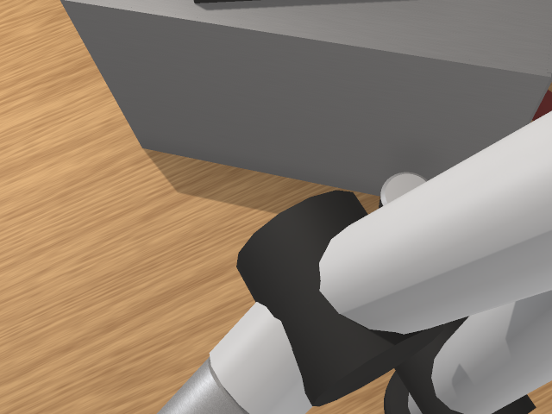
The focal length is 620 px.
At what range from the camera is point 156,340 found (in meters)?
0.705

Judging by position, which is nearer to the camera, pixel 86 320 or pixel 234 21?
pixel 234 21

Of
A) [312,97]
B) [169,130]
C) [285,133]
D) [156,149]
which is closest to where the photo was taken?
[312,97]

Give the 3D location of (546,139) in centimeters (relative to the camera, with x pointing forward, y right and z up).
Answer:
(20.9, 9.1, 2.3)

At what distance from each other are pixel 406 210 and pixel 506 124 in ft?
1.126

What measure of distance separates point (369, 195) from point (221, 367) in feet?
1.531

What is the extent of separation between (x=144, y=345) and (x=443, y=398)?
36.0 cm

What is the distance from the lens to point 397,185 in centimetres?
61.2

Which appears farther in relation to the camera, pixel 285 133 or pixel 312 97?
pixel 285 133

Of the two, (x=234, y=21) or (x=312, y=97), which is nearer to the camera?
(x=234, y=21)

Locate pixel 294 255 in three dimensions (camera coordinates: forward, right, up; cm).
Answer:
(31.1, 0.9, -2.4)

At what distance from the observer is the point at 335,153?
69.1 cm

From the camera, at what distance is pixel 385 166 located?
0.688 meters

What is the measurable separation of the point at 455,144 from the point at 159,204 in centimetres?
36.8

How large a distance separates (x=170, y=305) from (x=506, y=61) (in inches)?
17.48

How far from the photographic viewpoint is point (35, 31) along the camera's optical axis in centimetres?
91.6

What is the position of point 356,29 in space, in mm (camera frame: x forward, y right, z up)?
(526, 68, 150)

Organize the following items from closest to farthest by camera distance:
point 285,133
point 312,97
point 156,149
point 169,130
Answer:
1. point 312,97
2. point 285,133
3. point 169,130
4. point 156,149

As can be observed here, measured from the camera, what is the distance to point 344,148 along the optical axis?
2.217 ft

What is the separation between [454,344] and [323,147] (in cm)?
31.1

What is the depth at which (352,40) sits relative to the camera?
52.2cm

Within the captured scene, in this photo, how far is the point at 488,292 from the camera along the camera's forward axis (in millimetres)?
240

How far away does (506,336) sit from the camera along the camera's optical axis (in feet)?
1.108
